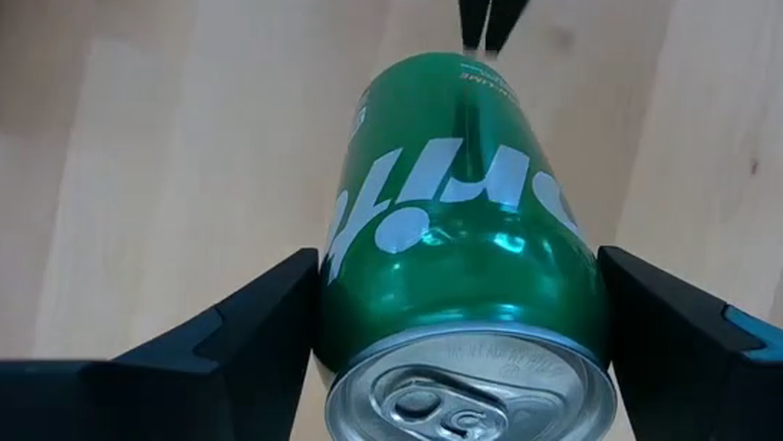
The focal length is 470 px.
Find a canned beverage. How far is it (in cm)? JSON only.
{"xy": [461, 348], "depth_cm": 7.7}
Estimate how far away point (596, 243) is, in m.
0.24
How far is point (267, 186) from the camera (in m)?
0.23
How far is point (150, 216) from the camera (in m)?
0.23
